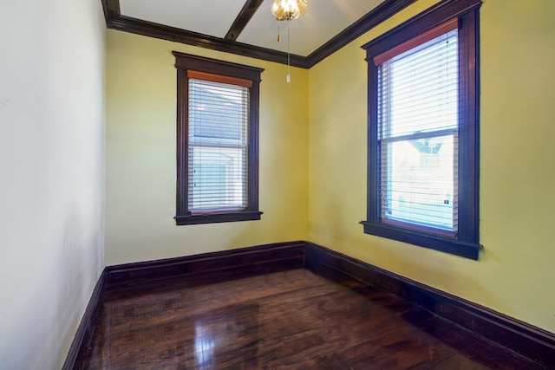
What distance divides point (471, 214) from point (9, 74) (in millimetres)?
2560

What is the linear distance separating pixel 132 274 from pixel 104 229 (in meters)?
0.55

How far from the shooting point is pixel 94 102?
2.14m

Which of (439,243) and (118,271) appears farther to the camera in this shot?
(118,271)

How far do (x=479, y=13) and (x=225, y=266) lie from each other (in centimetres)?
327

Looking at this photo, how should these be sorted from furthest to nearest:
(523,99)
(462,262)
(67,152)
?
(462,262), (523,99), (67,152)

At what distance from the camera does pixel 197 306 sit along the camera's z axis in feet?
7.79

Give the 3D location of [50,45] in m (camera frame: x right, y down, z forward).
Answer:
(-1.00, -0.61, 1.20)

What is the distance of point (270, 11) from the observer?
8.63 ft

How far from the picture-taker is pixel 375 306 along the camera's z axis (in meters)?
2.34

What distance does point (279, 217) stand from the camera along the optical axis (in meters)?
3.64

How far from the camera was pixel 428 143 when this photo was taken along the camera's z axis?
2.28 m

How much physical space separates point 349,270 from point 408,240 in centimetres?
88

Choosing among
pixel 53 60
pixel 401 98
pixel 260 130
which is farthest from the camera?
pixel 260 130

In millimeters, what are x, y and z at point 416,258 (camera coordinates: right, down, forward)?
(1208, 640, 2377)

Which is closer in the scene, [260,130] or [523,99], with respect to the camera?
[523,99]

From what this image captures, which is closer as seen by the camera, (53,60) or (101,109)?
(53,60)

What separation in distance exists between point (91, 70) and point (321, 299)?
2.64m

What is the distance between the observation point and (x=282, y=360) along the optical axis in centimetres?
166

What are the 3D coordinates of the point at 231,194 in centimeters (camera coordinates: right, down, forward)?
(-57, 12, 337)

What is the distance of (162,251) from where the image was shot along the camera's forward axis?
299 cm

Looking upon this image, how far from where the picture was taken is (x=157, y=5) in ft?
8.40

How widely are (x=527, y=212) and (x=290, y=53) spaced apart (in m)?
2.97
